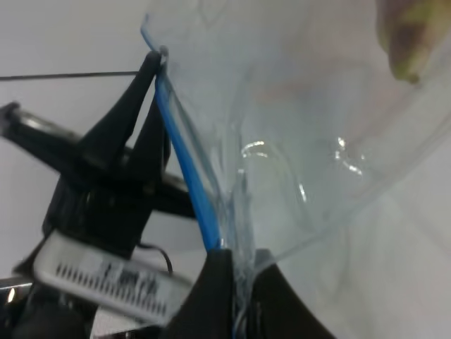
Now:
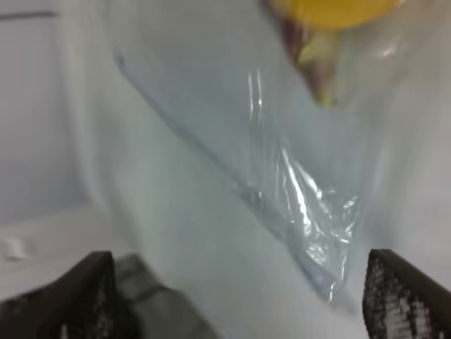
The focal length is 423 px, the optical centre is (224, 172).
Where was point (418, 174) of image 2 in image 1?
out of view
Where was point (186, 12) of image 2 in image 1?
[332, 79]
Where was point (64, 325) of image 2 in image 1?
on the gripper
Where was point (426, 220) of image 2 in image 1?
out of view
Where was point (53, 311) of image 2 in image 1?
on the gripper
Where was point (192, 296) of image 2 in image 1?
out of view
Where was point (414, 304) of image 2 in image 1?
on the gripper
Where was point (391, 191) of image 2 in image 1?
out of view
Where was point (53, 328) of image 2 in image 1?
on the gripper
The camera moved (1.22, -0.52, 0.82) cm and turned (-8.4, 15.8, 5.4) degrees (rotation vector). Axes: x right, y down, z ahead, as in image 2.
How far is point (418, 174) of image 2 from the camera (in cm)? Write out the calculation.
In image 1: out of view, so can't triangulate
Depth by eye ~ 19.7 cm
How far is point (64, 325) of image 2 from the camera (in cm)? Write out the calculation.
In image 1: it moves with the camera, so can't triangulate
Depth by eye ~ 9.9 cm
